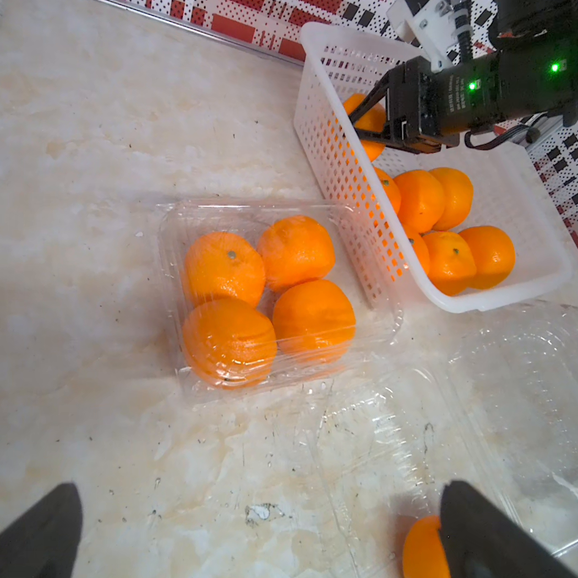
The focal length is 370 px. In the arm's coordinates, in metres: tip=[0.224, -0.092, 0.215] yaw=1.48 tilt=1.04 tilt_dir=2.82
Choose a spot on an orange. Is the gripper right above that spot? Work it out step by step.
Orange: at (296, 247)
Going straight down, the gripper lands at: (153, 518)
Gap right in the picture ≈ 0.089 m
Gap up in the picture ≈ 0.196 m
Picture right, in the arm's axes = (cos(yaw), sin(yaw)) = (cos(1.48), sin(1.48)) = (0.091, 0.996)
Picture up, in the arm's axes = (-sin(yaw), cos(yaw)) = (-0.996, 0.091)
Move = gap right × picture right + gap up × picture up = 0.089 × (0.091, 0.996) + 0.196 × (-0.996, 0.091) = (-0.187, 0.106) m
Goal = tip + move = (0.224, -0.092) + (-0.187, 0.106) = (0.037, 0.014) m
Distance to move = √((-0.187)² + 0.106²) = 0.215 m
Lined up (within 0.02 m)? 0.215 ≥ 0.02, so no
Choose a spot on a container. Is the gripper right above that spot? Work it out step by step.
Container: at (194, 218)
Going straight down, the gripper lands at: (153, 518)
Gap right in the picture ≈ 0.004 m
Gap up in the picture ≈ 0.249 m
Picture right, in the arm's axes = (cos(yaw), sin(yaw)) = (cos(1.48), sin(1.48)) = (0.091, 0.996)
Picture up, in the arm's axes = (-sin(yaw), cos(yaw)) = (-0.996, 0.091)
Move = gap right × picture right + gap up × picture up = 0.004 × (0.091, 0.996) + 0.249 × (-0.996, 0.091) = (-0.248, 0.027) m
Goal = tip + move = (0.224, -0.092) + (-0.248, 0.027) = (-0.024, -0.065) m
Distance to move = √((-0.248)² + 0.027²) = 0.249 m
Lined up (within 0.02 m)? 0.249 ≥ 0.02, so no
